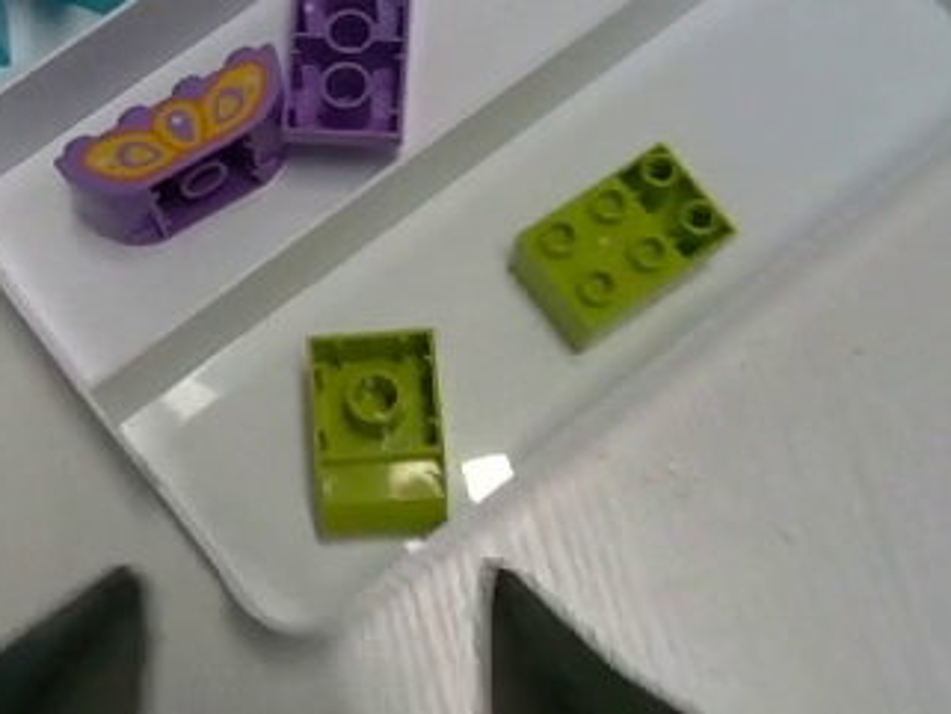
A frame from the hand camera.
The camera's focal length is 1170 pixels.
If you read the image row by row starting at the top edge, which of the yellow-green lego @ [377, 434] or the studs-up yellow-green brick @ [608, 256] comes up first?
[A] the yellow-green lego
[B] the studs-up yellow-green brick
B
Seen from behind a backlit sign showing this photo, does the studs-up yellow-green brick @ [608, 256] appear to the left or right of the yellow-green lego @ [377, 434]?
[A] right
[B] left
B
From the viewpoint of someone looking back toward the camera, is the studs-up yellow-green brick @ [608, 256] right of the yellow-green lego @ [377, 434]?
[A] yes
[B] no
B
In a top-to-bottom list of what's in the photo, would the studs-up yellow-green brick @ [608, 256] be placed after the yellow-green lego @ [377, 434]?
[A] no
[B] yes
A
